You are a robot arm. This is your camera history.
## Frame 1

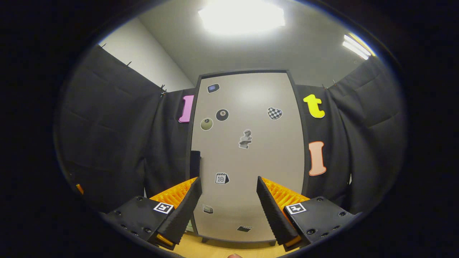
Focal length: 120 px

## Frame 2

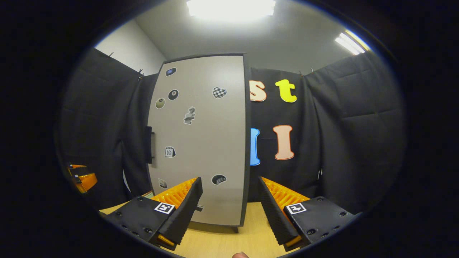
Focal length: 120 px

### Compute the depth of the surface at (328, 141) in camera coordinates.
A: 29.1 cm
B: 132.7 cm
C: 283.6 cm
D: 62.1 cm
D

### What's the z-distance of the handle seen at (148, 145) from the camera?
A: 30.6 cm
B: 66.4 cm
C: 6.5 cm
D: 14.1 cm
A

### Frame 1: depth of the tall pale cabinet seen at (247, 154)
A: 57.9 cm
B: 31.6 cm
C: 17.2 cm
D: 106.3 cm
B

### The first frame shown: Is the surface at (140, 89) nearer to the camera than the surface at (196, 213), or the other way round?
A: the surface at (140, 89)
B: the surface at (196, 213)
B

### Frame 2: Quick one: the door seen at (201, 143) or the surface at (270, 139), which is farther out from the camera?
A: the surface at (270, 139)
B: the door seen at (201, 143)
A

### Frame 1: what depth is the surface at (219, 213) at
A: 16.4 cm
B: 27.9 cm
B

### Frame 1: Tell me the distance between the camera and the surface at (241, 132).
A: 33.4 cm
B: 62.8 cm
A

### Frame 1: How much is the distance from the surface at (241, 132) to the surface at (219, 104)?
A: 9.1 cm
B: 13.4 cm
B

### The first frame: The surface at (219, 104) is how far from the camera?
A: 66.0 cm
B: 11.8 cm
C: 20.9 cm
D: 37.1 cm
D

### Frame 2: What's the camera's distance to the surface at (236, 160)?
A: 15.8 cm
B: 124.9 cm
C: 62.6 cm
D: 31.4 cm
D

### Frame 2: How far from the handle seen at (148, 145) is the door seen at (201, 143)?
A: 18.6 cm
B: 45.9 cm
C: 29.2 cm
A

